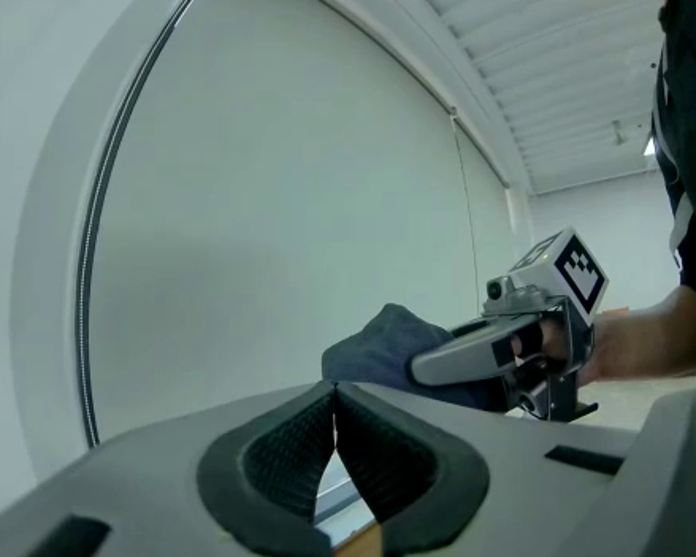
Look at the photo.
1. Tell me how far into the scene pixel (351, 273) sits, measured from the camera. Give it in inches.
~28.2in
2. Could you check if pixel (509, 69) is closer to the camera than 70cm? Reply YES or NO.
NO
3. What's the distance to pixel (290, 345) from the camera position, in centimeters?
~55.8cm
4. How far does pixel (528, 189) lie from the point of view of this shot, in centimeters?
~329.9cm
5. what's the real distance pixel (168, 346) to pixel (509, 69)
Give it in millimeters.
~2957mm
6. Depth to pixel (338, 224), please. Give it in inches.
~27.9in
